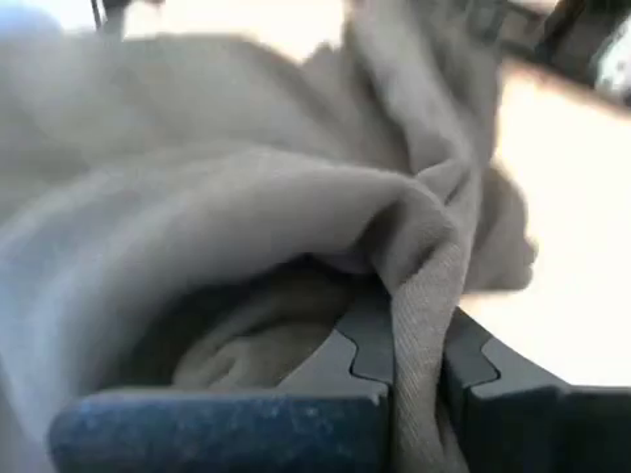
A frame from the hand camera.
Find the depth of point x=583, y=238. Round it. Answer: about 34 centimeters
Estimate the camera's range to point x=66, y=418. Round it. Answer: about 4 centimeters
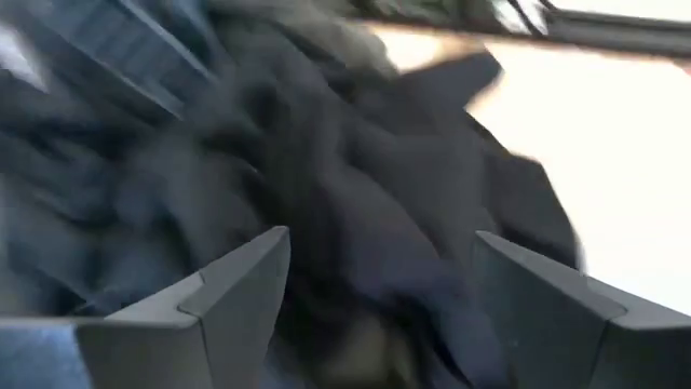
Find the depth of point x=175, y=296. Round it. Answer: about 6 centimeters
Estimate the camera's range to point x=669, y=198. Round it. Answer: about 33 centimeters
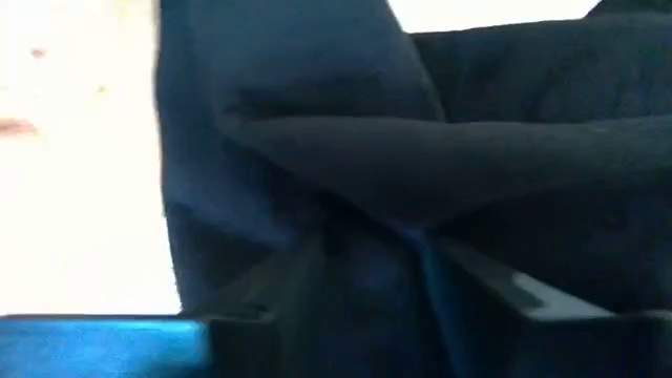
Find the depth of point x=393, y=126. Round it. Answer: about 11 centimeters
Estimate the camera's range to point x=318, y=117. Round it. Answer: about 11 centimeters
